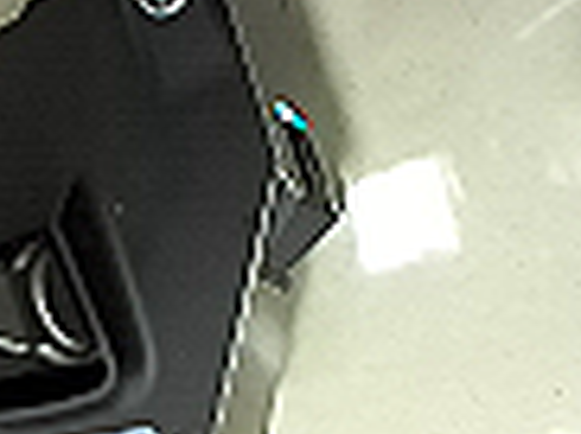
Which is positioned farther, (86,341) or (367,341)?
(367,341)

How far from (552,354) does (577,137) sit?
28.9 centimetres

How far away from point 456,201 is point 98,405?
51.5 cm

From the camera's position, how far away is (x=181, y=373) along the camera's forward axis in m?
0.553

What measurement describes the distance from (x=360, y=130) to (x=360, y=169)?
5.2 centimetres

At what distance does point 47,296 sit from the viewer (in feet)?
1.735

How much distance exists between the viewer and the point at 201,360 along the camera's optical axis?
0.548 m

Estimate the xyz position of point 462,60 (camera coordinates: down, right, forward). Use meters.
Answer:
(-0.195, 0.214, 0.753)

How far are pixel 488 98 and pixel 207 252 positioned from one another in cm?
42.8

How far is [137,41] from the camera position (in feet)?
1.800

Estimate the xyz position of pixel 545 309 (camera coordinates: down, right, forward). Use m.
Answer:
(0.124, 0.337, 0.792)

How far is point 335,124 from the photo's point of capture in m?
0.800

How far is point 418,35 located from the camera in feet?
2.483

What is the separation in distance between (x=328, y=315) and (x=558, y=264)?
312mm

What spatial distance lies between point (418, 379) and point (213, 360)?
0.408 meters

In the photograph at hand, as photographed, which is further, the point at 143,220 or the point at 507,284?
the point at 507,284

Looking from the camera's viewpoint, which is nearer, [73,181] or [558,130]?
[73,181]

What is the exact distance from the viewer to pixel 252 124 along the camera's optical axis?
1.723 feet

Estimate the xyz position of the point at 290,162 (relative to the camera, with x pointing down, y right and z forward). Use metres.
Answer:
(-0.050, -0.001, 0.537)

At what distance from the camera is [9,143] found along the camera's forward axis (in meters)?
0.644

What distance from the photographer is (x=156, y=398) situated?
0.563 metres
